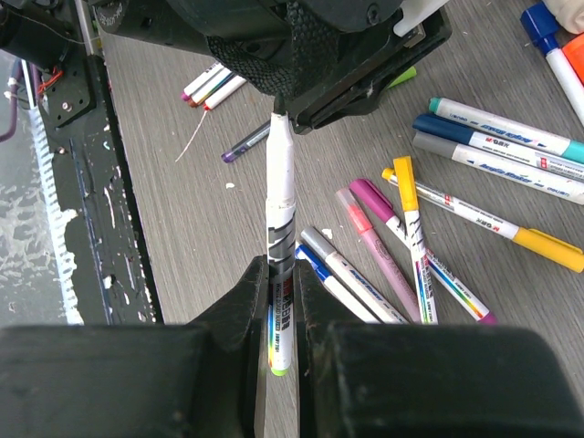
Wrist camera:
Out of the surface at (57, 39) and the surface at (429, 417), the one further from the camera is the surface at (57, 39).
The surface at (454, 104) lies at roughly 25.7 centimetres from the camera.
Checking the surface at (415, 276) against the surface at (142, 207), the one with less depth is the surface at (415, 276).
